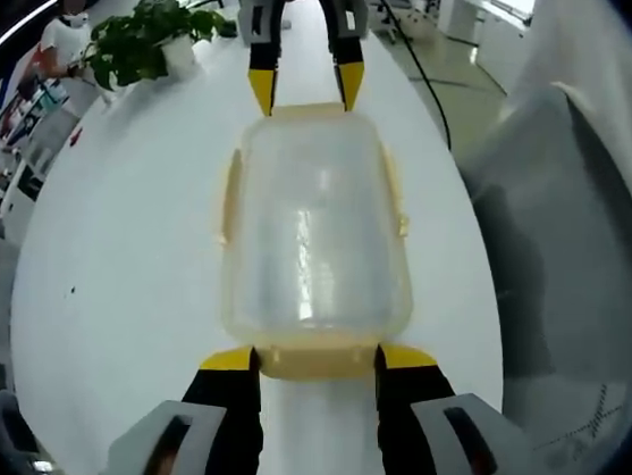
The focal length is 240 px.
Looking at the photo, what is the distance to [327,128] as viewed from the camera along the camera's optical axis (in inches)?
9.54

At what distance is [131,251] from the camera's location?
0.252m

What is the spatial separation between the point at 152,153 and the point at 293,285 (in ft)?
1.138

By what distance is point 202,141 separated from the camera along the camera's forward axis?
1.040 feet

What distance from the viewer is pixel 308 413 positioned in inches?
6.75

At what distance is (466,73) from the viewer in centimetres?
167.9

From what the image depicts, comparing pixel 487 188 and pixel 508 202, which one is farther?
pixel 487 188

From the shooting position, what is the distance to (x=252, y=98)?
0.350 meters

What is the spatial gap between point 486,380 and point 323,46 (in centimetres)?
65.7

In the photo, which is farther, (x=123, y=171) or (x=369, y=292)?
(x=123, y=171)

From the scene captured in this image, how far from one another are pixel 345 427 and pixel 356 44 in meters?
0.324

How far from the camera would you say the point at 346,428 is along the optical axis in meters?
0.162

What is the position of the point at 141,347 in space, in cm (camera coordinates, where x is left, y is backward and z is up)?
(20.1, -20.1, -12.7)

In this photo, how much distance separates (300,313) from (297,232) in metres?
0.067

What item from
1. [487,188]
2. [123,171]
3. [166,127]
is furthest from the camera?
[166,127]

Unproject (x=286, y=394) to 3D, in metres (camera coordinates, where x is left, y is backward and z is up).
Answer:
(0.026, -0.180, -0.139)

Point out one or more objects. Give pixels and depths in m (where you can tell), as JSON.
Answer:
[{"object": "clear plastic container", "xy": [316, 228]}, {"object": "potted plant", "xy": [134, 41]}, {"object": "white table", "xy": [117, 246], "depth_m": 0.258}]

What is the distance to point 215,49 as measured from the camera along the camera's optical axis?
508 mm
